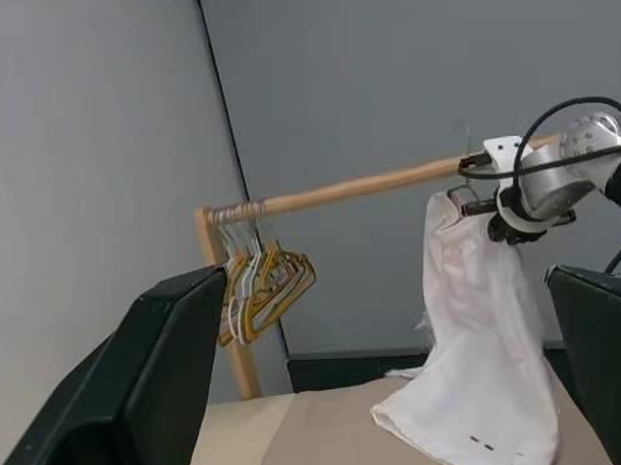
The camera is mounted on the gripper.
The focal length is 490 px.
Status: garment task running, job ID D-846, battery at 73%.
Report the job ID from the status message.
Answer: D-846
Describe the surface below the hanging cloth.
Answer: a flat beige surface
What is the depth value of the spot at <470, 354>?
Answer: 62.6 cm
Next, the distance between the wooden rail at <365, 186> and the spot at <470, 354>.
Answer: 28.1 cm
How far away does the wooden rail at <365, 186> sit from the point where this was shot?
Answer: 71.9 cm
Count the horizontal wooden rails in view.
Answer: one
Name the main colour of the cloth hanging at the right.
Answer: white
